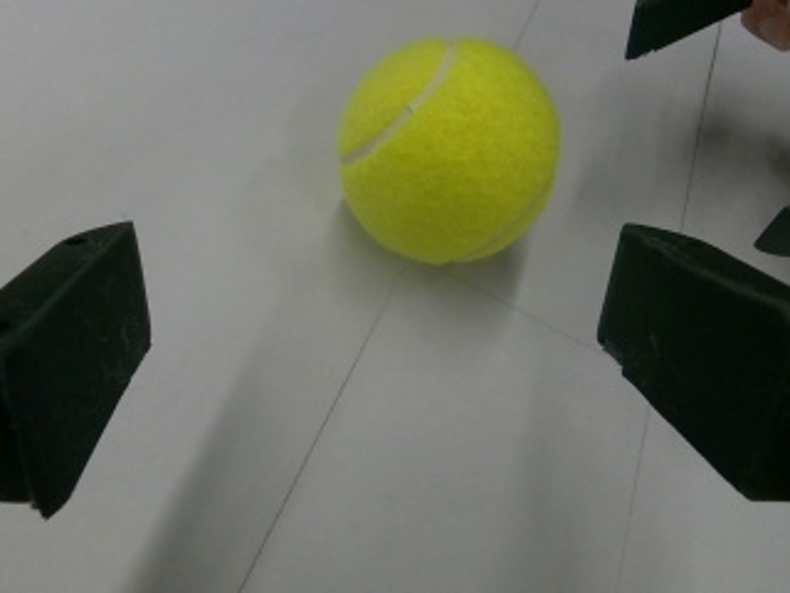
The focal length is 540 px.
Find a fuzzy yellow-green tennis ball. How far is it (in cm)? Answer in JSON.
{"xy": [448, 137], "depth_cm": 13.6}
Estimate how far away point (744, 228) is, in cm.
22.4
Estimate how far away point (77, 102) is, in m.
0.194
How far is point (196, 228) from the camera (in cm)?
17.8
